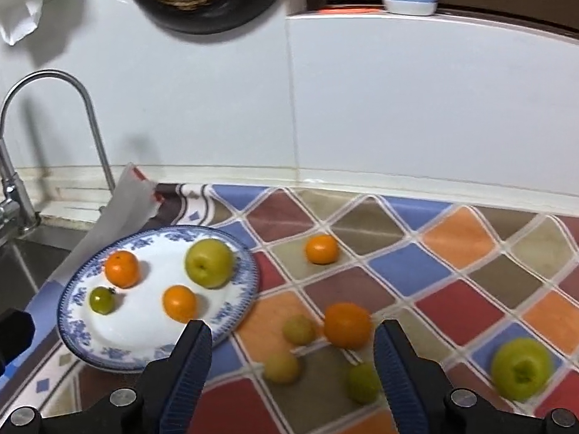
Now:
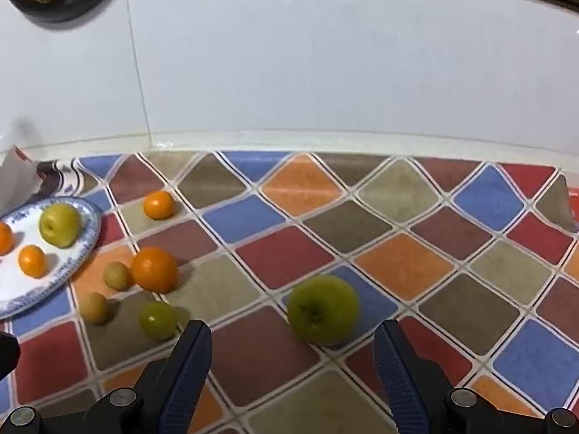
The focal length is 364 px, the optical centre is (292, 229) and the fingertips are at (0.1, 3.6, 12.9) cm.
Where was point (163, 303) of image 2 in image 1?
[359, 363]
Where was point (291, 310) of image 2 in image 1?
[495, 369]
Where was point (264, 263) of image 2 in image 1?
[445, 318]
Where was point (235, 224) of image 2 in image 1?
[404, 274]
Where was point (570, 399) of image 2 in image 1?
out of view
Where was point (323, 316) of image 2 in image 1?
[530, 376]
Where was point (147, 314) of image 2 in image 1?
[350, 376]
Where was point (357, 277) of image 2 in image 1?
[528, 333]
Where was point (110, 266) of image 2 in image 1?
[292, 319]
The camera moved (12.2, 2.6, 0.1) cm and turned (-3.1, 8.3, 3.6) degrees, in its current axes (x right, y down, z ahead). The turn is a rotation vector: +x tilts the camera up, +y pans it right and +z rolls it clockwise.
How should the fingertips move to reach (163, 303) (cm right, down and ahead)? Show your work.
In image 1: (359, 363)
Lens distortion: too large to triangulate
Depth ≈ 25.3 cm
Right of the camera ≈ -9.5 cm
Down from the camera ≈ 5.5 cm
Offset = (right, down, depth) - fingertips = (-9.5, 5.5, 25.3) - (0.1, 3.6, 12.9) = (-9.6, 1.9, 12.4) cm
Would closing now pinch that exact spot? no
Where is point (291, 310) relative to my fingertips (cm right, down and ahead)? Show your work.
In image 1: (495, 369)
Lens distortion: too large to triangulate
Depth ≈ 23.8 cm
Right of the camera = (x - centre x) · depth / focal length = (291 - 292) · 23.8 / 364 = -0.1 cm
Down from the camera = (y - centre y) · depth / focal length = (310 - 229) · 23.8 / 364 = 5.3 cm
Offset = (right, down, depth) - fingertips = (-0.1, 5.3, 23.8) - (0.1, 3.6, 12.9) = (-0.2, 1.7, 10.9) cm
Would closing now pinch that exact spot? no
